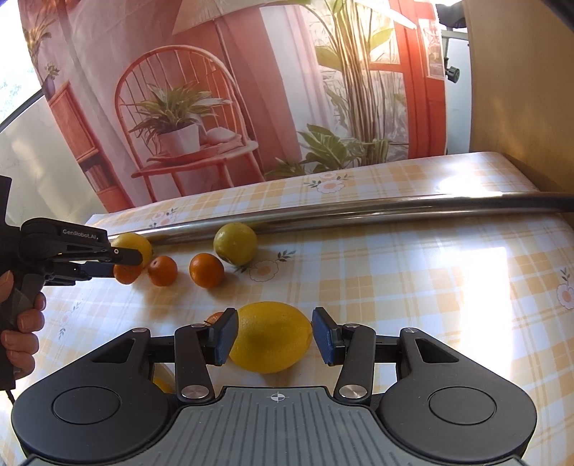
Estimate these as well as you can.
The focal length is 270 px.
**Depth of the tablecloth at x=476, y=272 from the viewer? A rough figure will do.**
20 cm

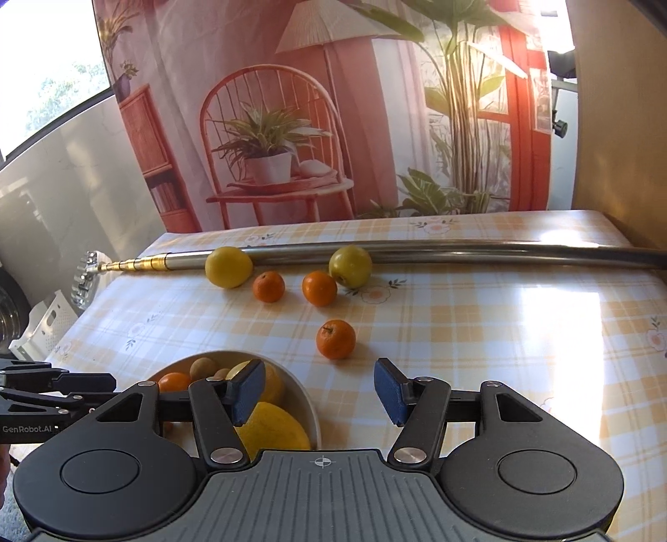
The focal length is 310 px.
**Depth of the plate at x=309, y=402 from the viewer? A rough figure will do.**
21 cm

